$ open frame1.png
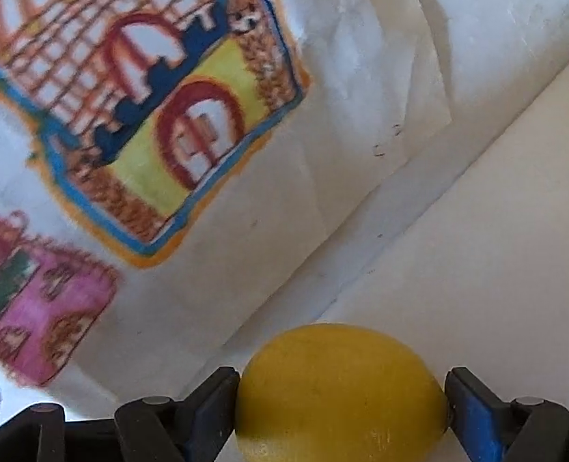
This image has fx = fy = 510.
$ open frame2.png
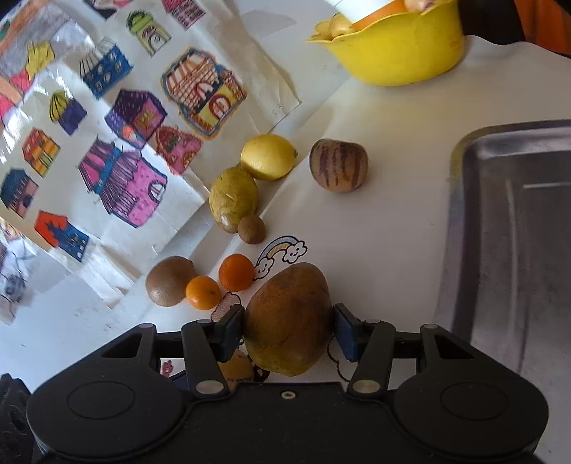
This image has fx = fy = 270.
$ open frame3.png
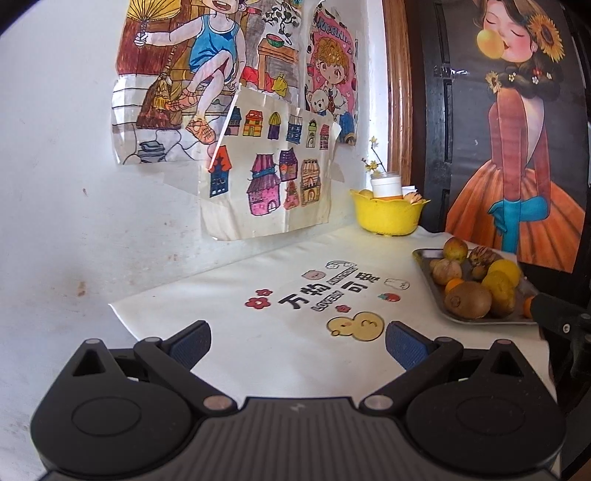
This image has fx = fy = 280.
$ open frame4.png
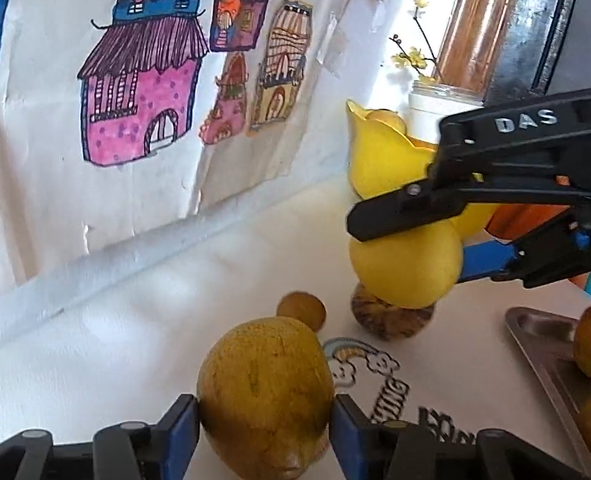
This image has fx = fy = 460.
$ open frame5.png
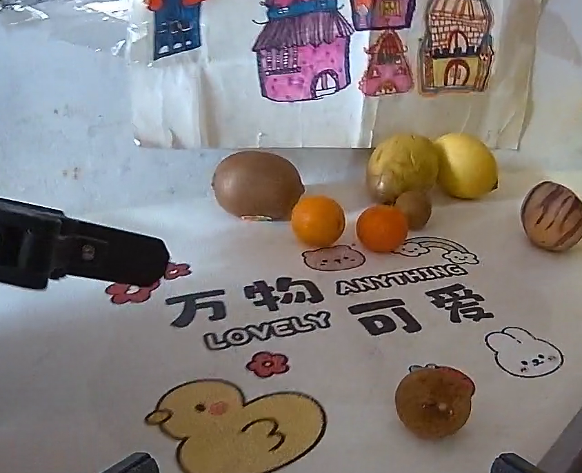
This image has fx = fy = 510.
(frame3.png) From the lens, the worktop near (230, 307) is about 32 cm away.
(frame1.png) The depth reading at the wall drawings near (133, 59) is 13 cm.
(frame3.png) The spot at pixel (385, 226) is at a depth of 65 cm.
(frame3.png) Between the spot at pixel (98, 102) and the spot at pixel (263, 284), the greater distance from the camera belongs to the spot at pixel (263, 284).
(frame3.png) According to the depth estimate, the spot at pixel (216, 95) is 35 cm from the camera.
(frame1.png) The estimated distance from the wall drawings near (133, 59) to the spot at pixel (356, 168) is 9 cm.
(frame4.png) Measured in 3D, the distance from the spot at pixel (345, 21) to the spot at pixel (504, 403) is 35 cm.
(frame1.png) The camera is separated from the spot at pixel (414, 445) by 11 cm.
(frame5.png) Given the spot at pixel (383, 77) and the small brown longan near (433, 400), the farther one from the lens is the spot at pixel (383, 77).
